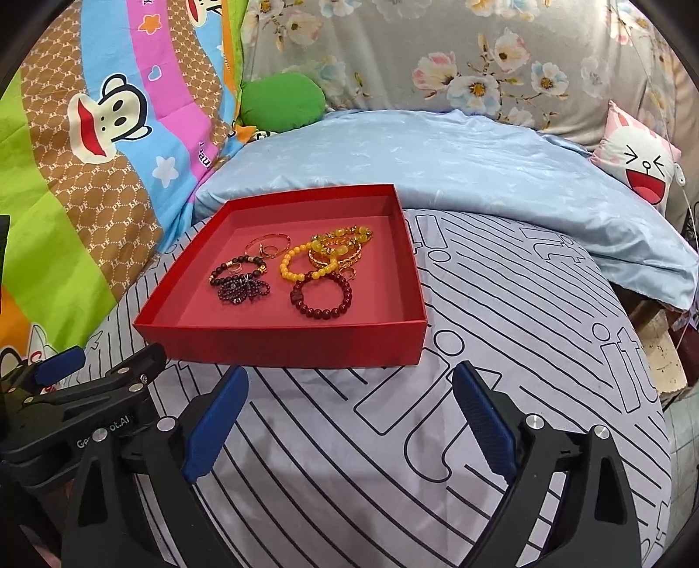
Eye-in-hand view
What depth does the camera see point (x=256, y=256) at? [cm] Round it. Approx. 32 cm
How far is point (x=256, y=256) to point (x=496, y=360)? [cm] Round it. Approx. 28 cm
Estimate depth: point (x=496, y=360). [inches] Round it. Approx. 7 in
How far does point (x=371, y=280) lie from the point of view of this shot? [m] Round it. Approx. 0.27 m
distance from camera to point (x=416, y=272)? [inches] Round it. Approx. 8 in
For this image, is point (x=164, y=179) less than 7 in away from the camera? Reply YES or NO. NO
